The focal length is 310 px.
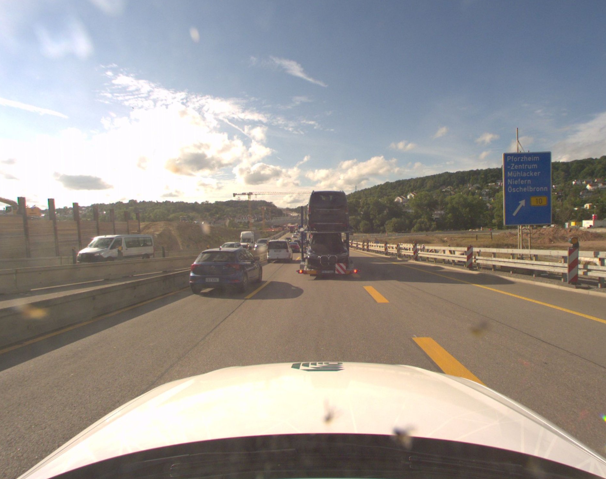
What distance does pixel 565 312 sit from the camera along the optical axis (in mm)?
6297

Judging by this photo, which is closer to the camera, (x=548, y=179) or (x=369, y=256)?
(x=548, y=179)

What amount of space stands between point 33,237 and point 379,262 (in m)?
30.0

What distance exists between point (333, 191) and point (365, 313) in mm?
7816

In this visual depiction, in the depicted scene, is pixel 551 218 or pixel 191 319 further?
pixel 551 218

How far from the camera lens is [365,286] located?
35.8 ft

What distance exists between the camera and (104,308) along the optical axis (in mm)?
7228

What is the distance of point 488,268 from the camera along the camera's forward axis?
1509 centimetres

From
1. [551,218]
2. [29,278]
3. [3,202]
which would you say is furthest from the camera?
[3,202]

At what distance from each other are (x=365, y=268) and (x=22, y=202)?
2967cm

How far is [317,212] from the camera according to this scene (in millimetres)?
13577

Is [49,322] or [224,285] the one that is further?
[224,285]

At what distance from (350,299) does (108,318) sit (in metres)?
5.68

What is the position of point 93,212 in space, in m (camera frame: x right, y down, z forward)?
(-24.01, -3.09, 36.93)

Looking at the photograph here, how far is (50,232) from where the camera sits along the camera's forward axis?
99.9 feet

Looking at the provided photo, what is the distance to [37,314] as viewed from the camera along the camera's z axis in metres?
5.59

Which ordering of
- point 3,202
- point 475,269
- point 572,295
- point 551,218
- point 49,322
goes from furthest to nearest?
point 3,202, point 475,269, point 551,218, point 572,295, point 49,322

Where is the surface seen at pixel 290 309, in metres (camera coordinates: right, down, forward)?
(-0.27, 1.62, 7.32)

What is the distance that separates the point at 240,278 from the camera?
965 centimetres

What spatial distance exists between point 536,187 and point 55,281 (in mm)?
19435

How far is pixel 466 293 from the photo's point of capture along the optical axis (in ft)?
29.0

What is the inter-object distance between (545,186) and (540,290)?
607cm

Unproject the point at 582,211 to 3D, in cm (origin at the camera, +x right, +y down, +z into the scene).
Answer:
(831, -82, 903)
